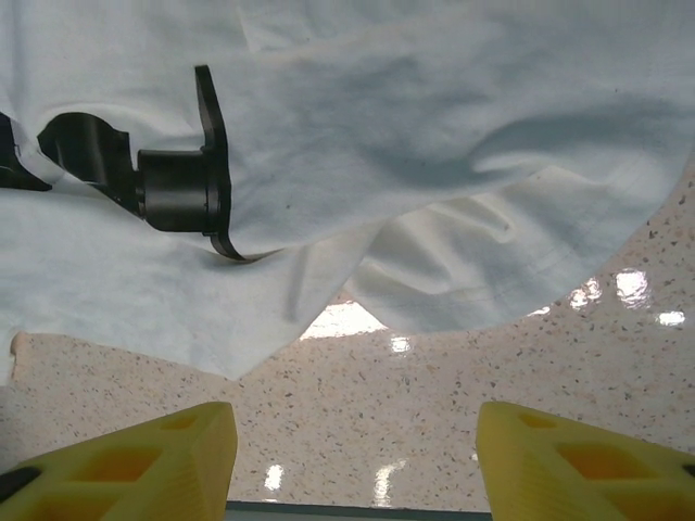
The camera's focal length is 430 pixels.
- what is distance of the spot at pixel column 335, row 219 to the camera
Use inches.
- 7.6 inches.
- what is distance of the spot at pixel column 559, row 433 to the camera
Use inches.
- 2.9 inches.
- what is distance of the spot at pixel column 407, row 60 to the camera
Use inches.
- 7.0 inches.
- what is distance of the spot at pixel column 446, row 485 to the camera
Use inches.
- 10.4 inches.
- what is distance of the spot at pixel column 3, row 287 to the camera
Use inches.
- 11.5 inches.
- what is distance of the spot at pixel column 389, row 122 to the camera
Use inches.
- 7.3 inches.
